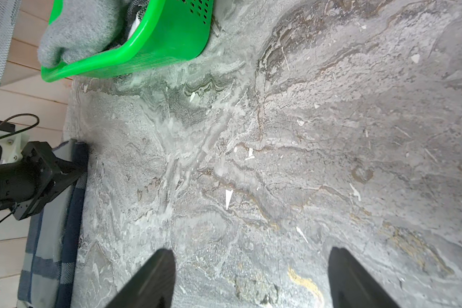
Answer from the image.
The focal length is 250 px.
[request] Which way should you move, and how far in each direction, so you point directly at the basket at 182,0?
[a] right 84 mm, down 79 mm [b] right 84 mm, up 79 mm [c] left 84 mm, down 79 mm [d] left 84 mm, up 79 mm
[reply] [d] left 84 mm, up 79 mm
